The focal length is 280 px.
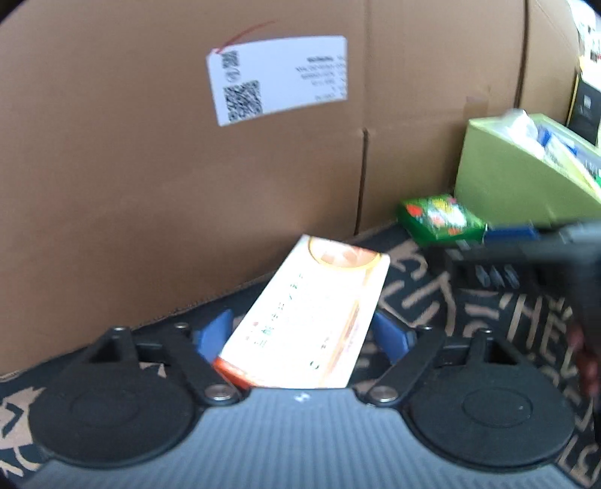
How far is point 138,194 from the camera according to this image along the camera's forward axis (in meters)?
0.129

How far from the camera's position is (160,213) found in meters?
0.142

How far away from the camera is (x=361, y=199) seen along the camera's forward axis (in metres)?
0.217

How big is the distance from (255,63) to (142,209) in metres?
0.098

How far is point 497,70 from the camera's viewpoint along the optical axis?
20.8 cm

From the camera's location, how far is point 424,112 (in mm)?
194

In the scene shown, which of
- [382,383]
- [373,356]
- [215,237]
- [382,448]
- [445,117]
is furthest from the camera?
[445,117]

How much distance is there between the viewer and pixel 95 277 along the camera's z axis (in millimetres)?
139

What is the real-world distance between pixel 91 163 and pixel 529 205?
0.299 metres

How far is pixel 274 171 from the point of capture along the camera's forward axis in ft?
0.536

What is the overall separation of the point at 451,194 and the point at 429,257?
123 millimetres

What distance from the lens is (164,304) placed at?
0.177 metres

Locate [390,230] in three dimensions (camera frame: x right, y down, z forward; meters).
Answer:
(0.079, -0.012, 0.239)

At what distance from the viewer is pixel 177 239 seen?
0.157 m

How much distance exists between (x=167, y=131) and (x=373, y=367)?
0.166 metres

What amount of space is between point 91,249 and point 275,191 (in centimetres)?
11.9

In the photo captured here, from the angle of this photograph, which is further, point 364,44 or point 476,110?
point 476,110

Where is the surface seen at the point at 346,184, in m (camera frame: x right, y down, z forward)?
(0.033, -0.044, 0.199)

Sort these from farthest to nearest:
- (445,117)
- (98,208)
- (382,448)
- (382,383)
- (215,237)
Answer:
1. (445,117)
2. (215,237)
3. (98,208)
4. (382,383)
5. (382,448)

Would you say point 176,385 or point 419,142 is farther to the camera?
point 419,142

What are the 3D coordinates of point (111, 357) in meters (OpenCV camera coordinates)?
(-0.065, 0.039, 0.074)

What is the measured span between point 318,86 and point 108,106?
0.114 metres

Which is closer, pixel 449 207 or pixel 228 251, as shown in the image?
pixel 228 251
